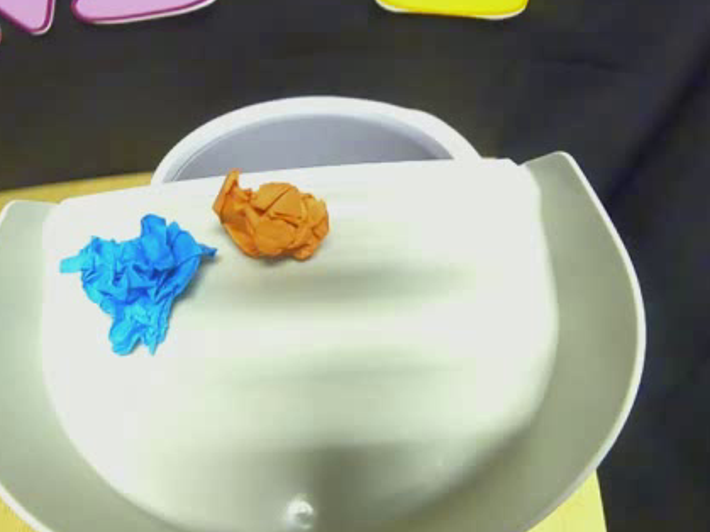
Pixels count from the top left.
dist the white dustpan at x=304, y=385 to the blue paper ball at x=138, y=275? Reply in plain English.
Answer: Roughly 7.0 centimetres.
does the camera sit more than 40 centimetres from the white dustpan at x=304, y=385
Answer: No.
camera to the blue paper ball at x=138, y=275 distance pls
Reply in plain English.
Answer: Looks like 17.1 centimetres.
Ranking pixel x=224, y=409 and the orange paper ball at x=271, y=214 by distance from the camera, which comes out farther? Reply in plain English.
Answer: The orange paper ball at x=271, y=214 is the more distant one.
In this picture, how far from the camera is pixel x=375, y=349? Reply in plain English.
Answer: It's about 16.5 centimetres away.
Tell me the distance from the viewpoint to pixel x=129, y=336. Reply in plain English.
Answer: 16.3 centimetres.
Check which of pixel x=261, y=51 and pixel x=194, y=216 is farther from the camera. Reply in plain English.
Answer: Pixel x=261, y=51 is the farther one.
